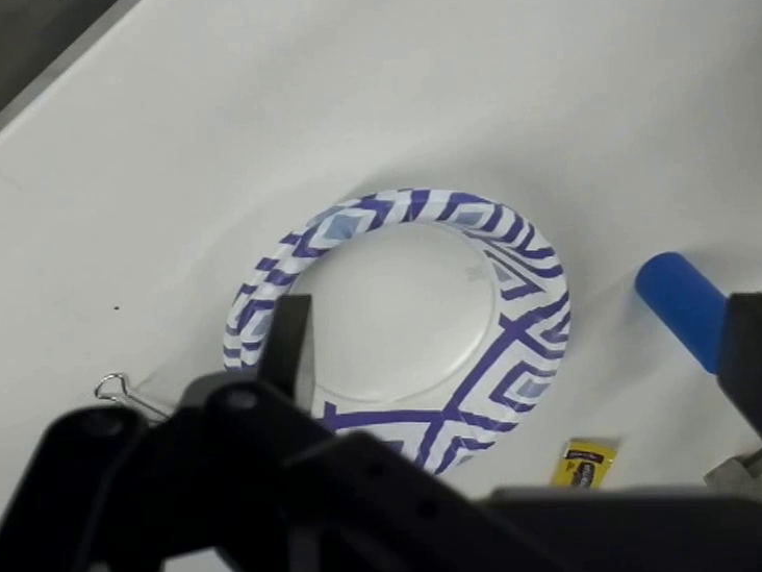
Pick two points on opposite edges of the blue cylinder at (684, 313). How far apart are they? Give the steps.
Physical span: about 2.9 cm
Endpoints: (668, 328), (715, 286)
Apparent span = sqrt((715 - 668)^2 + (328 - 286)^2) = 63 px
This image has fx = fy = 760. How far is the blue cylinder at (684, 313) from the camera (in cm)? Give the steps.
Depth = focal length * physical span / apparent span = 760 * 2.9 / 63 = 35.0 cm
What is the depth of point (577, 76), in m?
0.323
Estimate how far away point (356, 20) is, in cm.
29.1
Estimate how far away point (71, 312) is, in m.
0.327
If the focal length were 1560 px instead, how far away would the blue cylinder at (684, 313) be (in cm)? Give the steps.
Depth = focal length * physical span / apparent span = 1560 * 2.9 / 63 = 71.8 cm
